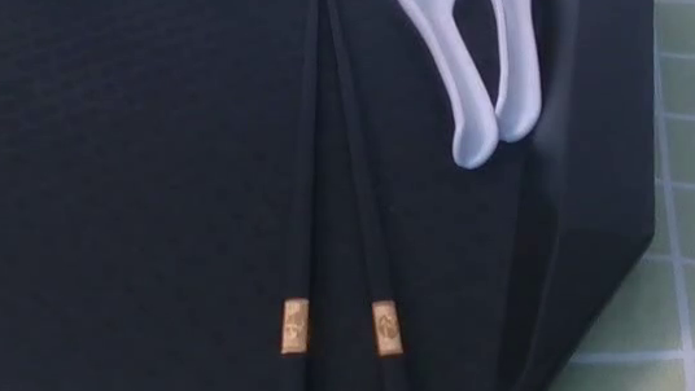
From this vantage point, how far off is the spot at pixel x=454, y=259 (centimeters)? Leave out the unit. 35.3
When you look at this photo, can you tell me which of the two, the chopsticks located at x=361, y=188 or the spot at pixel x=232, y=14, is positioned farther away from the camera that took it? spot at pixel x=232, y=14
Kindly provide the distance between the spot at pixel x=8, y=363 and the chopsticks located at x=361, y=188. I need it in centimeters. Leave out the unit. 12.1
